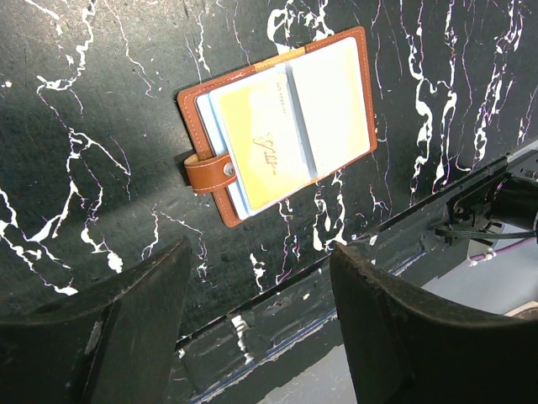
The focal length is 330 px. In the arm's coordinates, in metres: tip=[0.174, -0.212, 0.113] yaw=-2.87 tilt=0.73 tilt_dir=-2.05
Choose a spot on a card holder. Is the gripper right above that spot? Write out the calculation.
Card holder: pixel (212, 172)
Where the gripper would land: (193, 193)
Error right in the image ≈ 0.011 m
Error up in the image ≈ 0.014 m
Image right, in the arm's axes = (cos(yaw), sin(yaw)) = (cos(-2.87), sin(-2.87)) = (-0.963, -0.268)
Image up, in the arm's axes = (-sin(yaw), cos(yaw)) = (0.268, -0.963)
Move = error right × image right + error up × image up = 0.011 × (-0.963, -0.268) + 0.014 × (0.268, -0.963) = (-0.007, -0.016) m
Target = tip + move = (0.174, -0.212) + (-0.007, -0.016) = (0.167, -0.228) m
Distance to move = √((-0.007)² + (-0.016)²) = 0.017 m
Lined up (within 0.02 m)? 0.017 < 0.02, so yes
